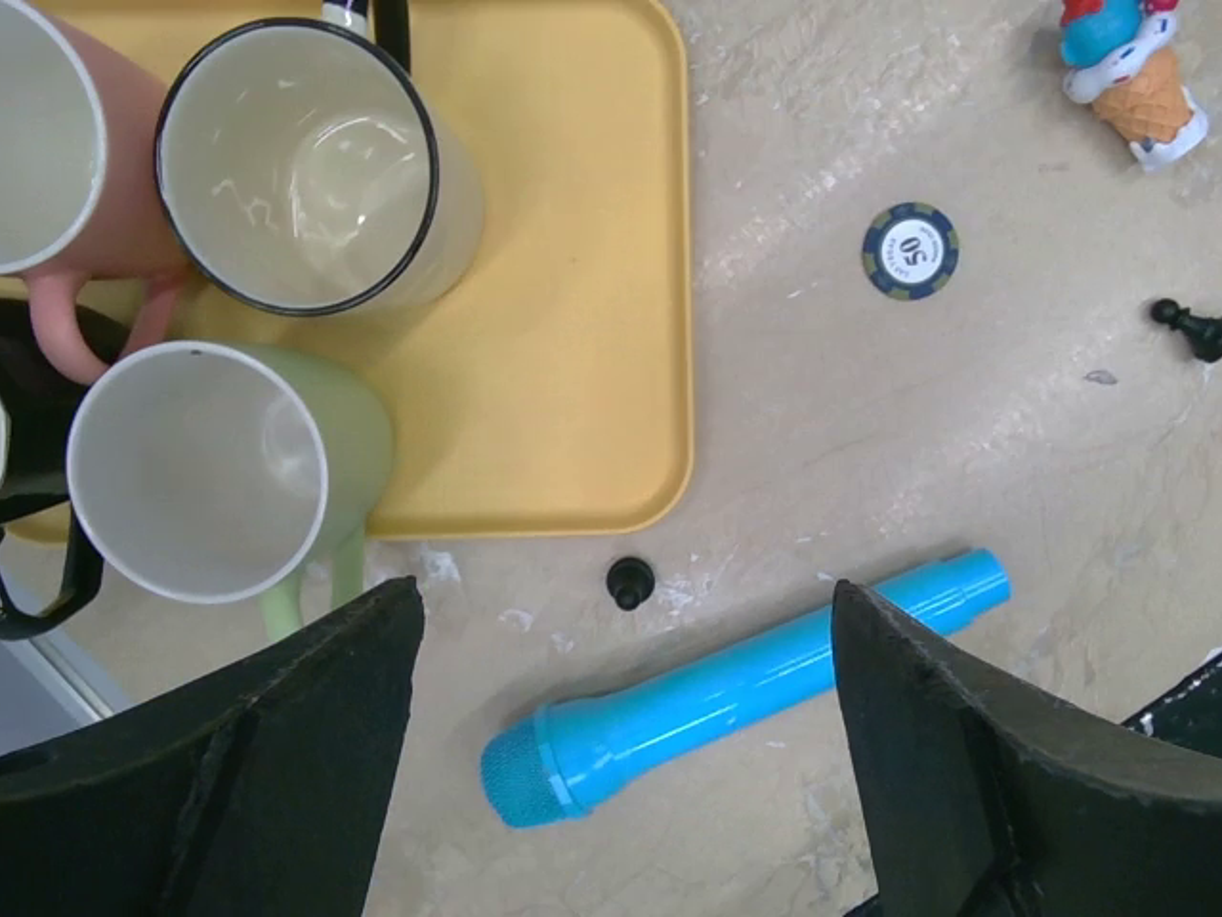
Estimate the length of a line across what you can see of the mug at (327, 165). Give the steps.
True span ≈ 9.0 cm
Edges: (166, 213), (447, 131)
Apparent span = sqrt((447 - 166)^2 + (213 - 131)^2) = 293 px
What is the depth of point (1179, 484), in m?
0.360
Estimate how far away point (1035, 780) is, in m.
0.069
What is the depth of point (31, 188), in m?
0.254
